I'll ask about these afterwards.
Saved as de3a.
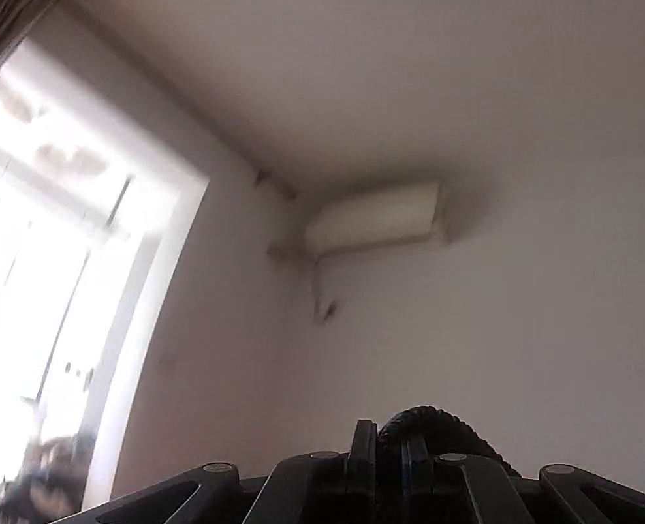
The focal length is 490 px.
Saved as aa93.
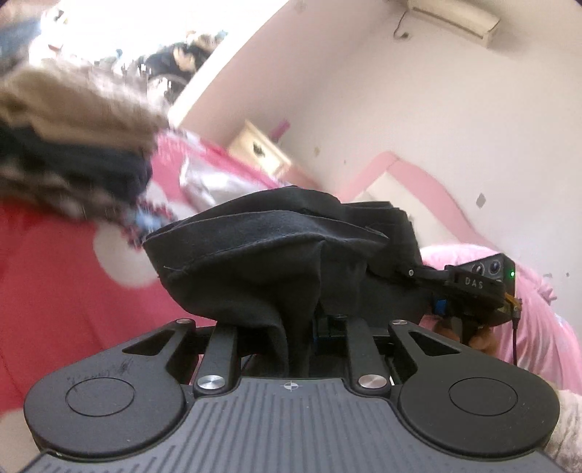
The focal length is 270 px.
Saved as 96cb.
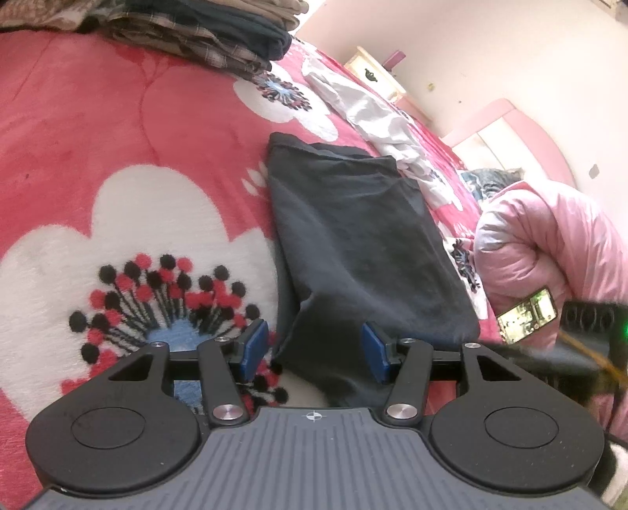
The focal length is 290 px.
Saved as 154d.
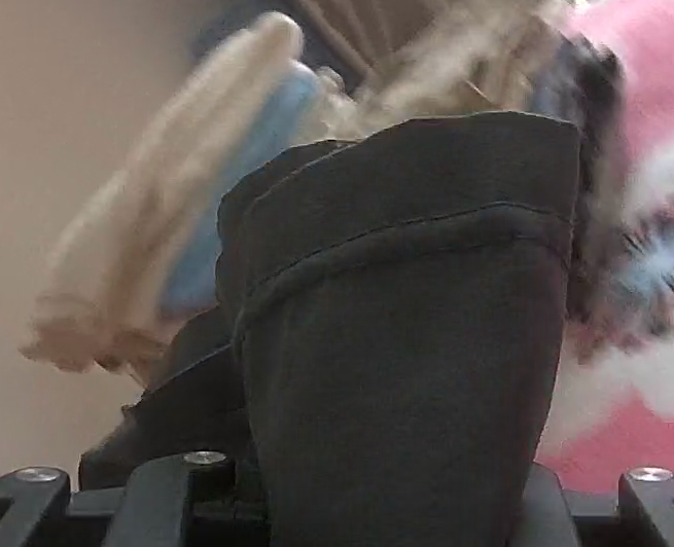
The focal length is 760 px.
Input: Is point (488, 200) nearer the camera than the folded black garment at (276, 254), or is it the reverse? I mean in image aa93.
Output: The folded black garment at (276, 254)
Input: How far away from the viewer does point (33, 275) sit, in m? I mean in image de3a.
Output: ~3.03 meters
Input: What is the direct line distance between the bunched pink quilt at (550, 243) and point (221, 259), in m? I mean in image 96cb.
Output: ~0.62 meters
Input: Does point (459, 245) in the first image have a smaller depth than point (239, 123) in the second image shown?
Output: No
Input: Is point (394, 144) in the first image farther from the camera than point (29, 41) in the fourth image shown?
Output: Yes
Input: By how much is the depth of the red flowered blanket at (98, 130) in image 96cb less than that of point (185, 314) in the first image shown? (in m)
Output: 1.99 meters
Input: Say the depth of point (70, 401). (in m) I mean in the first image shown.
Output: ~2.71 meters
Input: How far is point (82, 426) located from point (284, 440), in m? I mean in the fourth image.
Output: ~1.48 meters
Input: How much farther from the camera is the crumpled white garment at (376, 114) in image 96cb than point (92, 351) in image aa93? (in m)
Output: 0.44 meters
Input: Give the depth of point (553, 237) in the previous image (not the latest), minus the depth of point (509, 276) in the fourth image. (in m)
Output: 0.38 meters
